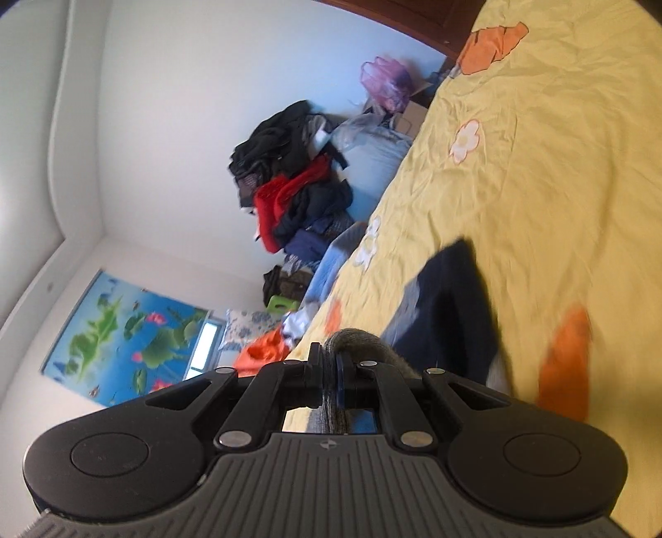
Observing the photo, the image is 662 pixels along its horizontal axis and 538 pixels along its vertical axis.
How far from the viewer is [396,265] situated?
456 millimetres

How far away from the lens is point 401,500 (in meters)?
0.042

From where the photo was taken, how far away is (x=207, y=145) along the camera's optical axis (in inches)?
85.77

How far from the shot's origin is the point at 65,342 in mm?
1973

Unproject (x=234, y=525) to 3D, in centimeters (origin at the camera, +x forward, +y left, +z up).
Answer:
(3.5, 1.5, -3.9)

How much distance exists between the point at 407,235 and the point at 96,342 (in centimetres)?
280.4

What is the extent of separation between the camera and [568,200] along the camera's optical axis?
17.0 centimetres

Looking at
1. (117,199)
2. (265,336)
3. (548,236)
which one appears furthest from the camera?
(117,199)

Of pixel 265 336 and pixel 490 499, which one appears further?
pixel 265 336

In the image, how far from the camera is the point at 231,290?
9.964 feet

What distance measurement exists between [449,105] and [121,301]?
3.033 m

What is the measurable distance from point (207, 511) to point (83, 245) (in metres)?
3.553

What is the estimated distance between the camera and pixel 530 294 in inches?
7.69

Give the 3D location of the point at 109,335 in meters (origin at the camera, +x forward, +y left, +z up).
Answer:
(2.221, 1.935, -0.514)

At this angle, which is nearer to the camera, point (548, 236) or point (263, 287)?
point (548, 236)

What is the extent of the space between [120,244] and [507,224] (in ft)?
11.860

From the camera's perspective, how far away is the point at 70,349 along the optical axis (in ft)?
6.423
